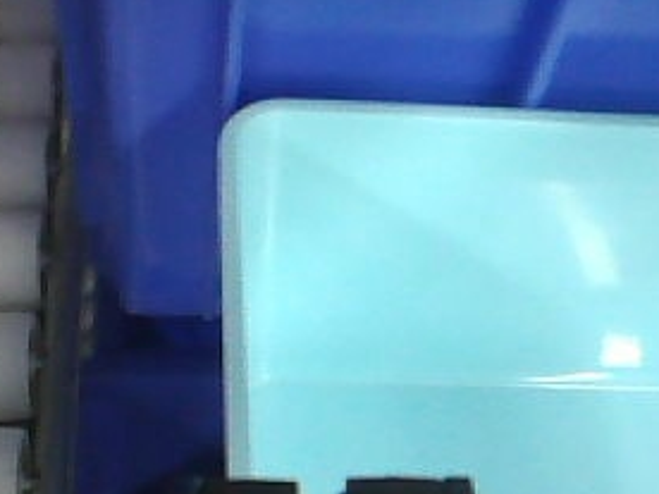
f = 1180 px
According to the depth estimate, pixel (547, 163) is 0.26 m from the camera.
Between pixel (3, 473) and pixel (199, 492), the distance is 0.22 m.
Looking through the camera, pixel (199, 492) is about 0.11 m away.
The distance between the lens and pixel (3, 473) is 0.31 m.
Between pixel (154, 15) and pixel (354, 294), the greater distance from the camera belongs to pixel (354, 294).
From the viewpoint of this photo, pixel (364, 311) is 0.30 m away.
